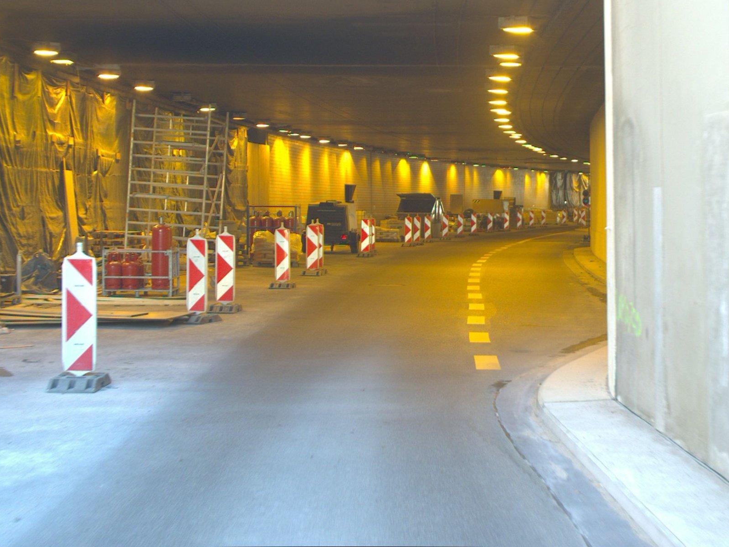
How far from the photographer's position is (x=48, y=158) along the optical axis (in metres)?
29.6

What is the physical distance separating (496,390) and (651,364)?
3080 millimetres

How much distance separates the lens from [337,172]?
6874cm

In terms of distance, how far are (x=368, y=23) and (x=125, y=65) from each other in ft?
30.0

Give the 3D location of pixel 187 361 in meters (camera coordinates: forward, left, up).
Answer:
(16.60, 1.89, -0.93)

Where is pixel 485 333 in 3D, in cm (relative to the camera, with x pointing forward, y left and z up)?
(2042, -158, -78)

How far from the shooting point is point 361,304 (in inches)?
1028

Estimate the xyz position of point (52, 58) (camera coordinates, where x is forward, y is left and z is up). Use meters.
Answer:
(29.25, 5.87, 4.02)

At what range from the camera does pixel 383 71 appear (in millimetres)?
32945

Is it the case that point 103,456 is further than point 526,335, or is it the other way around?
point 526,335

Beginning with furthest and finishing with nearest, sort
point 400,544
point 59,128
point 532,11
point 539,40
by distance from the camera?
point 59,128, point 539,40, point 532,11, point 400,544

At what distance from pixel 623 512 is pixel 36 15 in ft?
56.8

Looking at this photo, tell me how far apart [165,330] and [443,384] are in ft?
21.4

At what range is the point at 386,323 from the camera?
2212 centimetres

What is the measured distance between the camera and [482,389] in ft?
46.9

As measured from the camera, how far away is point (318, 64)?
31.3m

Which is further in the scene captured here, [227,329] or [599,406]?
[227,329]

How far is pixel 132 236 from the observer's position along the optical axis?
33.0 m

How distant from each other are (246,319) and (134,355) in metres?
5.24

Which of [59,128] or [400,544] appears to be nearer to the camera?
[400,544]

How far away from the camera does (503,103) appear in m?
42.8

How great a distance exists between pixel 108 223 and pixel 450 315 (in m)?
12.6

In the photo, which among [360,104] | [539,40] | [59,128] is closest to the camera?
[539,40]
